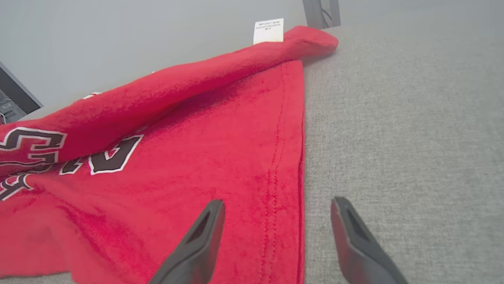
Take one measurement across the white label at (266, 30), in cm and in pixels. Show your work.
Actual size ≈ 2.5 cm
Endpoints: (253, 32), (283, 29)
Apparent size = sqrt((283 - 253)^2 + (32 - 29)^2) = 30 px
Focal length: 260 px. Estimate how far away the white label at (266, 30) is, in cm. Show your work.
Distance from the camera = focal length * actual size / apparent size = 260 * 2.5 / 30 = 21.7 cm
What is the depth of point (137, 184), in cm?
17.8
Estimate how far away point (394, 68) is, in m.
0.19
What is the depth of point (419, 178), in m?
0.12
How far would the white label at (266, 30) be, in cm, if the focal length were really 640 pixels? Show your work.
Distance from the camera = focal length * actual size / apparent size = 640 * 2.5 / 30 = 53.3 cm
